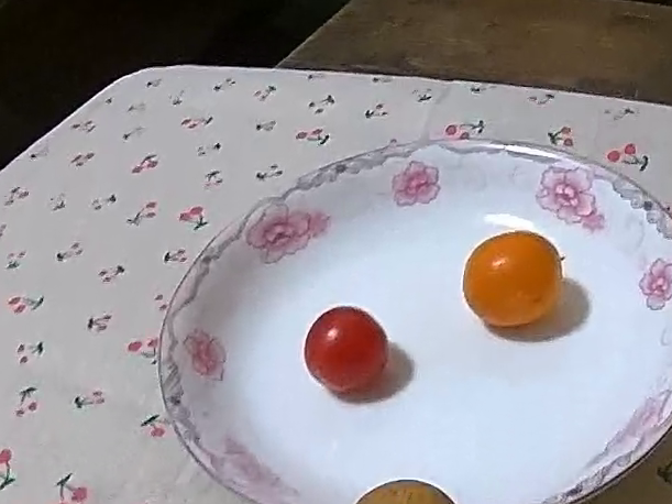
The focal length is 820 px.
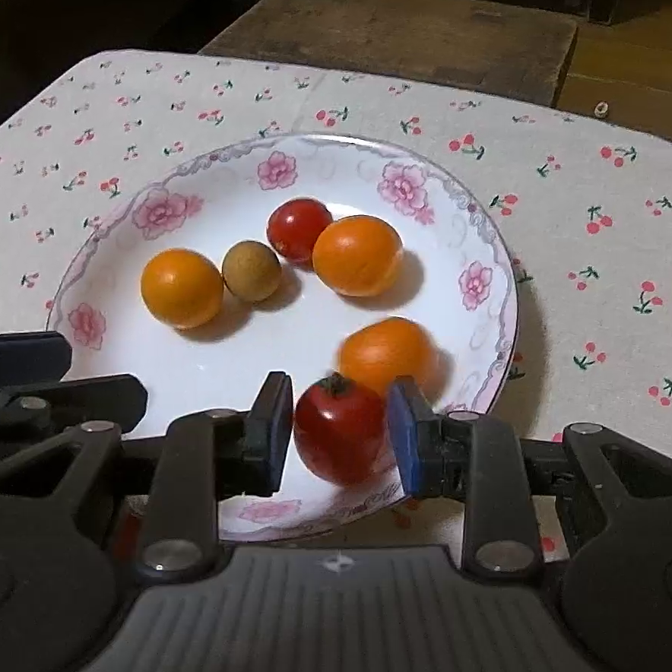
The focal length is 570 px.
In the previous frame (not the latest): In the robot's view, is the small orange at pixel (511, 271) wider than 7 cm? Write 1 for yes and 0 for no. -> 0
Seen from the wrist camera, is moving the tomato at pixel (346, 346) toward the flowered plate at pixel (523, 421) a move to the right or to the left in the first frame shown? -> right
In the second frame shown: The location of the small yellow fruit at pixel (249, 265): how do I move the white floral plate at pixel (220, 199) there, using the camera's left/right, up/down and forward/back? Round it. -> right by 2 cm, then down by 3 cm, then back by 4 cm
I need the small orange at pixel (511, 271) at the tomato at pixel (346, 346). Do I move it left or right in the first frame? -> left
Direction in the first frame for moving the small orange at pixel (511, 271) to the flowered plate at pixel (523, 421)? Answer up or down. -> down
